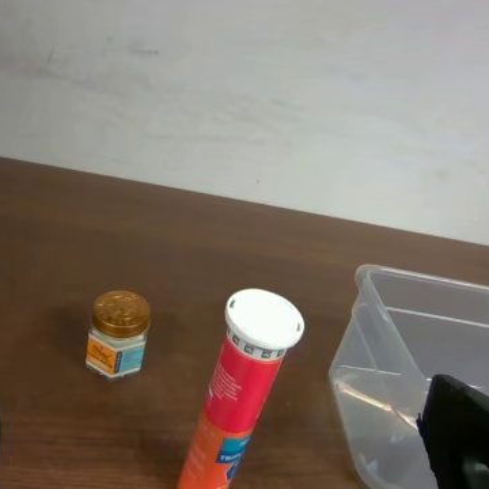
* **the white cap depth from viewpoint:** 0.181 meters
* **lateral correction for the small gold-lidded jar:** 0.063 meters left
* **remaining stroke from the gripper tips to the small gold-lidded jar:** 0.180 meters
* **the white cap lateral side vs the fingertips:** Right
